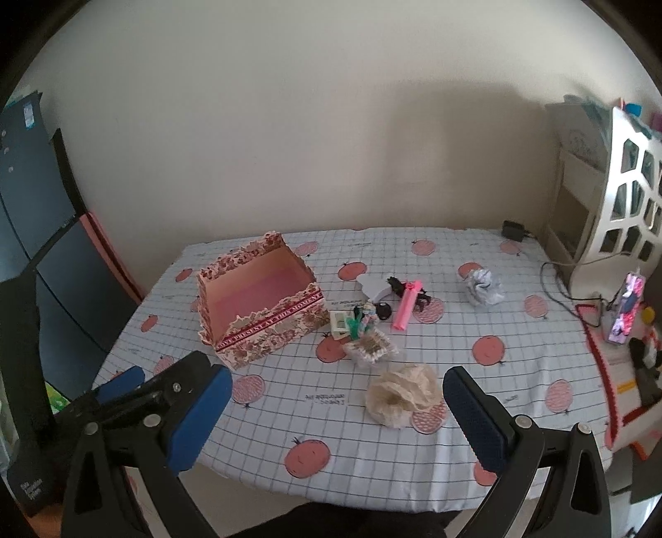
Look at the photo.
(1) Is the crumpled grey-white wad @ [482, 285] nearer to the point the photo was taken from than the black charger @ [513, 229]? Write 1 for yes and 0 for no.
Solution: 1
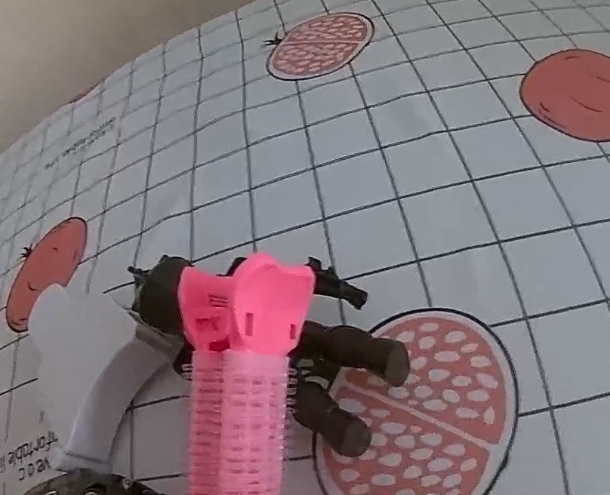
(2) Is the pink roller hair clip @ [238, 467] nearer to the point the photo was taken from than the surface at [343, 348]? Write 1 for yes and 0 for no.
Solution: 1
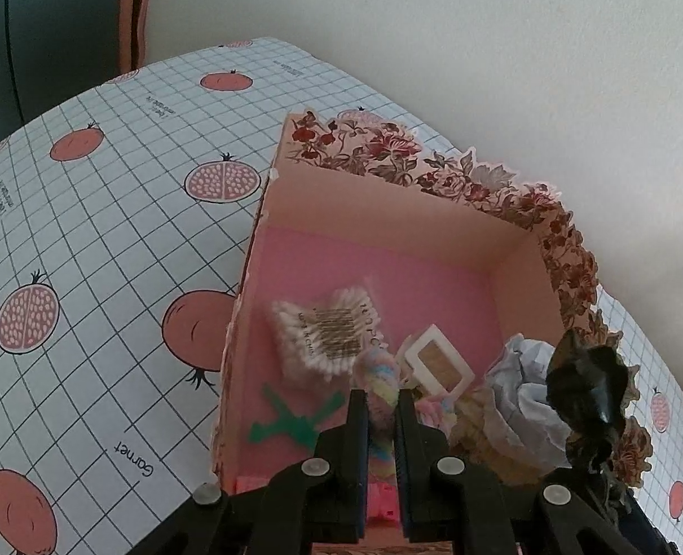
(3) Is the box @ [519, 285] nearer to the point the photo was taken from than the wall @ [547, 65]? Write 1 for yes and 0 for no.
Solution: 1
